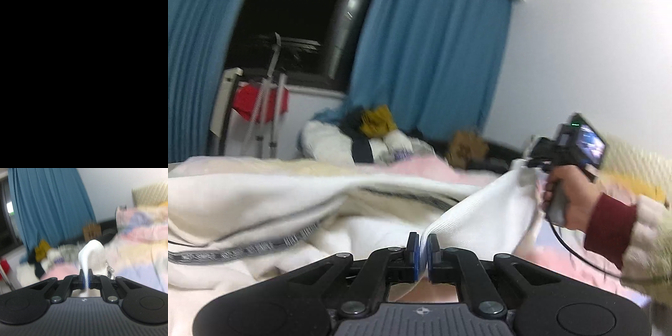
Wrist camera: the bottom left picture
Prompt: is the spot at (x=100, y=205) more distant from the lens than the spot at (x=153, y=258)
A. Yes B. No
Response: A. Yes

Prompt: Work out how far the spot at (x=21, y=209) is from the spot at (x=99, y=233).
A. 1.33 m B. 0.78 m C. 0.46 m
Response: A. 1.33 m

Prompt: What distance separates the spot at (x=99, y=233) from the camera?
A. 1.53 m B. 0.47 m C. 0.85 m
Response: A. 1.53 m

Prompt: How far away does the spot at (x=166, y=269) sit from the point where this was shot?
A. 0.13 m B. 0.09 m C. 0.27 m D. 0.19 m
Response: C. 0.27 m

